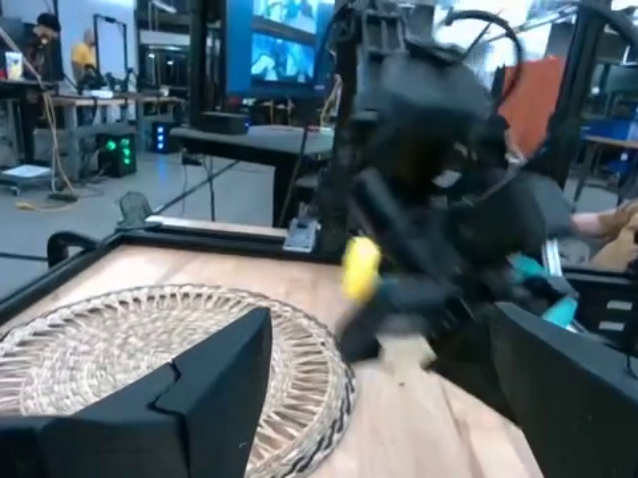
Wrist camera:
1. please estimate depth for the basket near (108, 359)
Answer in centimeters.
Around 44.7 centimeters.
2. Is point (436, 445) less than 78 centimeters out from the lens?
Yes.
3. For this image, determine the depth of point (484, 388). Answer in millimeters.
Around 240 millimeters.
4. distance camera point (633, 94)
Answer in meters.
Around 4.647 meters.
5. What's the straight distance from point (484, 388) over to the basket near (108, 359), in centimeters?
Around 37.5 centimeters.
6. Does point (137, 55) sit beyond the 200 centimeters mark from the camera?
Yes.
